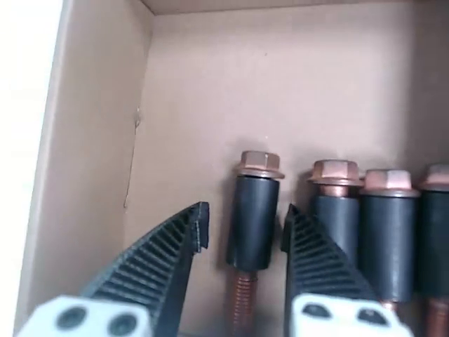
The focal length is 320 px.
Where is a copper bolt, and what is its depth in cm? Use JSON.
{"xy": [335, 175], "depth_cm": 13.2}
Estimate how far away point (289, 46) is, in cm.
16.5
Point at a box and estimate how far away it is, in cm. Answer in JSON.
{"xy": [164, 90], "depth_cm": 18.0}
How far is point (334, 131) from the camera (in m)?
0.154
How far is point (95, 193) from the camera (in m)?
0.152
